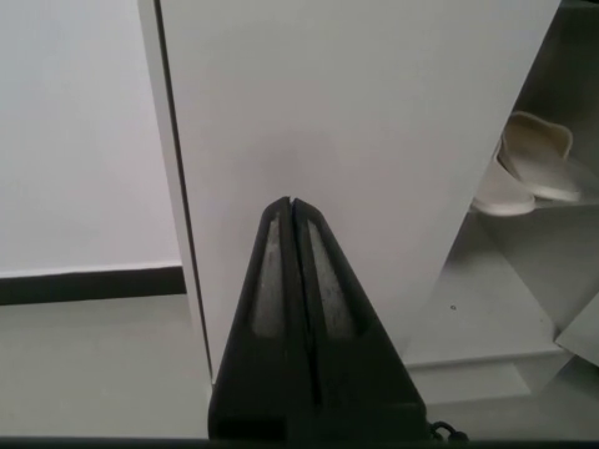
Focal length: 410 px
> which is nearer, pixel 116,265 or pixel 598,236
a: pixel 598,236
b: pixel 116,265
a
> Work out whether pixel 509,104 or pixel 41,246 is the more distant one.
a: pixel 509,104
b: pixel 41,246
b
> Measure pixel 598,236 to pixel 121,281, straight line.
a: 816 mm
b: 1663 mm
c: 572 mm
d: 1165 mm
a
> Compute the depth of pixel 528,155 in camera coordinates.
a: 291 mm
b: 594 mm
b
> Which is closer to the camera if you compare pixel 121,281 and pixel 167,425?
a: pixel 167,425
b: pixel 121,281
a
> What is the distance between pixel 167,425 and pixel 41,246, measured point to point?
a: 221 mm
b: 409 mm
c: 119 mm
b
